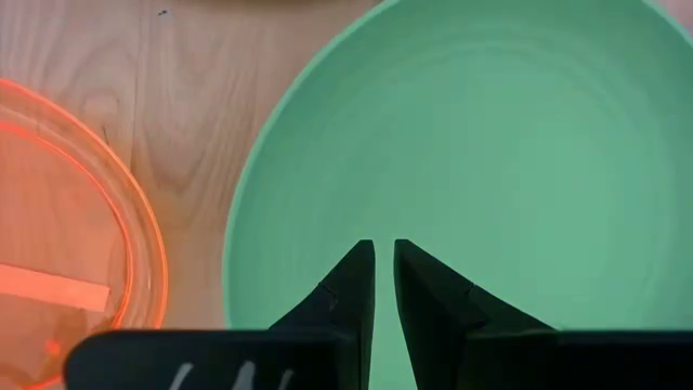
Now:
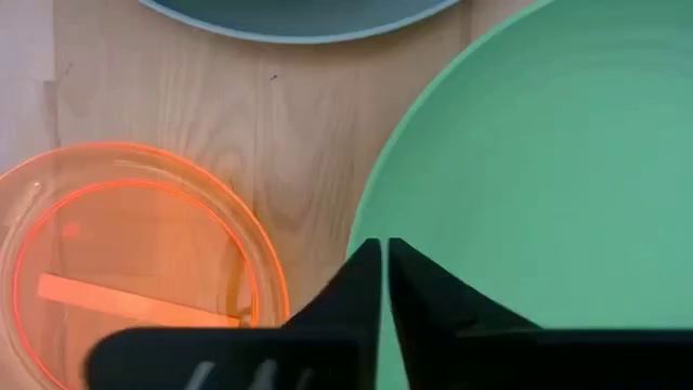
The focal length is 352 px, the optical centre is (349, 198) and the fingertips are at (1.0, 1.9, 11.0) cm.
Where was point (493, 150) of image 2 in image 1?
[394, 124]
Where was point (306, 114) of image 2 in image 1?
[201, 61]
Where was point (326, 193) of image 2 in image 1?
[220, 151]
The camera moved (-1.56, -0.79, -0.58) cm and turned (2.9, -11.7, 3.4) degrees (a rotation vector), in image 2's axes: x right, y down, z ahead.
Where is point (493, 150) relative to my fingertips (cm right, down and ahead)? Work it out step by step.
Same point in image 1: (394, 124)
Lens distortion: small
With the camera's turn undone = (394, 124) rotated by (-2.9, 11.7, -3.4) degrees = (465, 135)
Parallax in x = 465 - 493 = -28 px
Pixels from centre = 465 - 349 = 116 px
Depth = (focal length · move right - pixels from centre · move ahead) / parallax = (352 · (-1.56) - 116 · (-0.58)) / (-28) = (-549.12 - (-67.28)) / (-28) = -481.84 / (-28) = 17.2 cm
Right of the camera = (x - centre x) · depth / focal length = (493 - 349) · 17.2 / 352 = 7.0 cm
Down from the camera = (y - centre y) · depth / focal length = (150 - 198) · 17.2 / 352 = -2.3 cm
Offset = (right, down, depth) - fingertips = (7.0, -2.3, 17.2) - (1.0, 1.9, 11.0) = (6.0, -4.2, 6.2) cm
Would the fingertips close on that exact spot? no
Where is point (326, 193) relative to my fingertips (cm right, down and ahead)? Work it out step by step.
Same point in image 1: (220, 151)
Lens distortion: small
With the camera's turn undone = (220, 151) rotated by (-2.9, 11.7, -3.4) degrees = (295, 176)
Parallax in x = 295 - 326 = -31 px
Pixels from centre = 295 - 349 = -54 px
Depth = (focal length · move right - pixels from centre · move ahead) / parallax = (352 · (-1.56) - (-54) · (-0.58)) / (-31) = (-549.12 - 31.32) / (-31) = -580.44 / (-31) = 18.7 cm
Right of the camera = (x - centre x) · depth / focal length = (326 - 349) · 18.7 / 352 = -1.2 cm
Down from the camera = (y - centre y) · depth / focal length = (193 - 198) · 18.7 / 352 = -0.3 cm
Offset = (right, down, depth) - fingertips = (-1.2, -0.3, 18.7) - (1.0, 1.9, 11.0) = (-2.2, -2.2, 7.7) cm
Would the fingertips close on that exact spot? no
